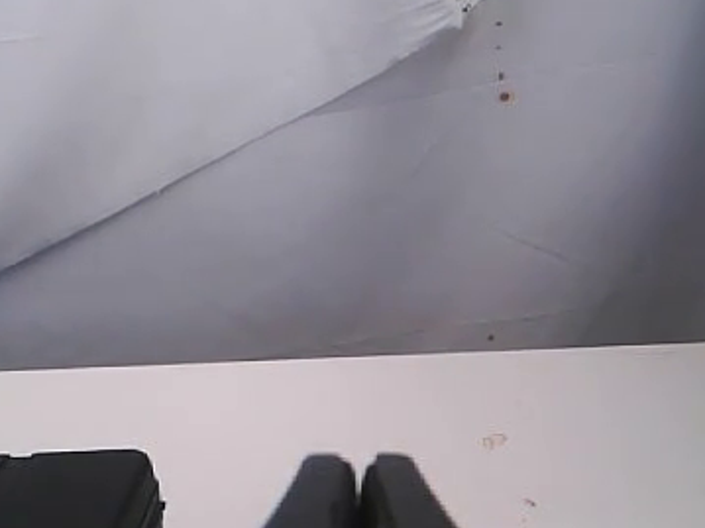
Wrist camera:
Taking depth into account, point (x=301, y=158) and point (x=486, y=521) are 0.48 meters apart.
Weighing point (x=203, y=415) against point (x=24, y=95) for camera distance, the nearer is point (x=203, y=415).
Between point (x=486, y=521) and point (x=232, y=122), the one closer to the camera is point (x=486, y=521).
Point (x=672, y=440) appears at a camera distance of 0.58 meters.
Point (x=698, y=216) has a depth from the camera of 0.93 meters.
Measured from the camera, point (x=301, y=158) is 0.92 meters away.
